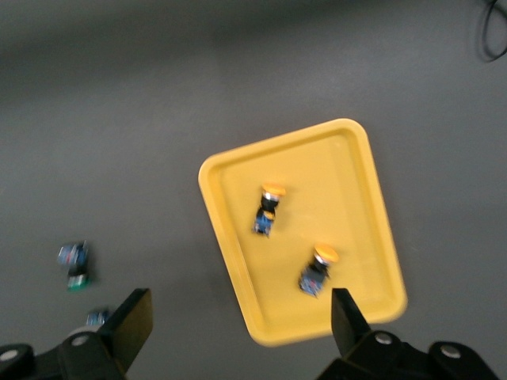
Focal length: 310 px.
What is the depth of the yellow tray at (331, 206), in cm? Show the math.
Real size ≈ 34.3 cm
Opposite edges: (276, 137), (329, 333)
Size in the image = √((329 − 276)² + (333 − 137)²) = 203 px
Distance = focal length × real size ÷ size in the image = 310 × 34.3 ÷ 203 = 52.4 cm
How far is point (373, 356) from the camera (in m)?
0.094
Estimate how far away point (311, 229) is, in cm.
51.9
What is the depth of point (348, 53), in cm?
46.2
